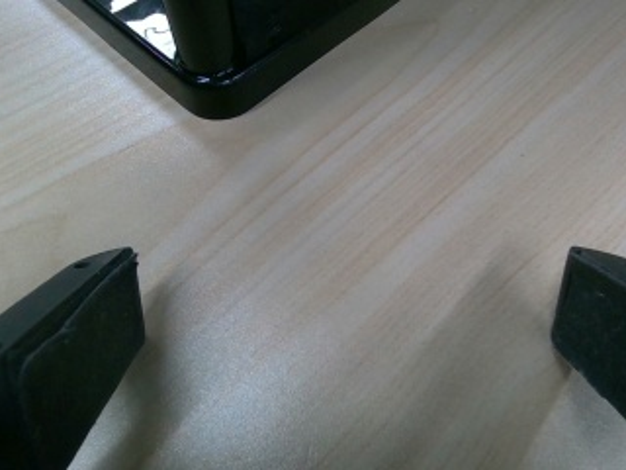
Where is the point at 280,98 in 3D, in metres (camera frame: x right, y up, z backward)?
(-0.010, 0.041, -0.128)

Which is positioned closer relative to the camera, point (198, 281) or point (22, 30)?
point (198, 281)

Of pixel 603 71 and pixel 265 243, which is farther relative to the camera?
pixel 603 71

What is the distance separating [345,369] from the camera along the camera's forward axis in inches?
3.71

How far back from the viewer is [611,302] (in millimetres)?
73

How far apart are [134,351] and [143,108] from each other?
74 mm

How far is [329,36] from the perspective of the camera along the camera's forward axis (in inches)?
5.25

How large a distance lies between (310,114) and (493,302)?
7.2cm

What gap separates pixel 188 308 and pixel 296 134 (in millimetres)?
57

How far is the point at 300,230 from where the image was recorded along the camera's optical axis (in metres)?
0.109

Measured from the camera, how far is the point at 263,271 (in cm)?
10.4

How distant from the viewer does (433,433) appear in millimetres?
89

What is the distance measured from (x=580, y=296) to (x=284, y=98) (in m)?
0.092

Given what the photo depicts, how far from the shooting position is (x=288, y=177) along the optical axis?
116mm

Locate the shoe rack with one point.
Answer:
(227, 83)

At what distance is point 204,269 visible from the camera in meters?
0.103

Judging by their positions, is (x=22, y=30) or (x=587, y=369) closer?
(x=587, y=369)

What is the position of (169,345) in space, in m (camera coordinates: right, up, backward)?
(-0.033, -0.025, -0.095)
